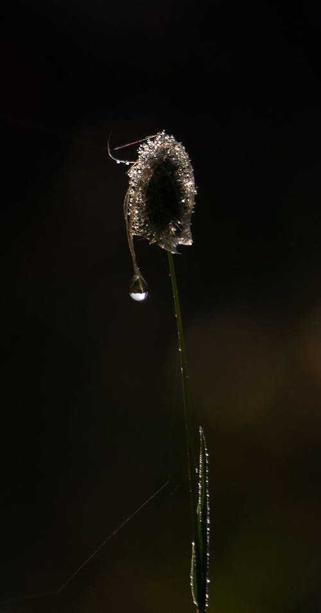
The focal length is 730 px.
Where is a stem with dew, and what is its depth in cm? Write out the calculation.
Pixel: (185, 405)
Opposite edges: (167, 251), (196, 554)
Size in the image = sqrt((196 - 167)^2 + (554 - 251)^2) = 304 px
True size: about 4.1 cm
Distance = focal length * true size / size in the image = 730 * 4.1 / 304 = 9.8 cm
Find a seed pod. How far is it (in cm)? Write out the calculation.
Pixel: (159, 200)
Opposite edges: (142, 299), (167, 134)
Size in the image = sqrt((167 - 142)^2 + (299 - 134)^2) = 167 px
True size: about 2.7 cm
Distance = focal length * true size / size in the image = 730 * 2.7 / 167 = 11.8 cm
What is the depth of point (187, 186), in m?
0.116
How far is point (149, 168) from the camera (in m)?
0.116
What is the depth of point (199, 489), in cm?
9.8
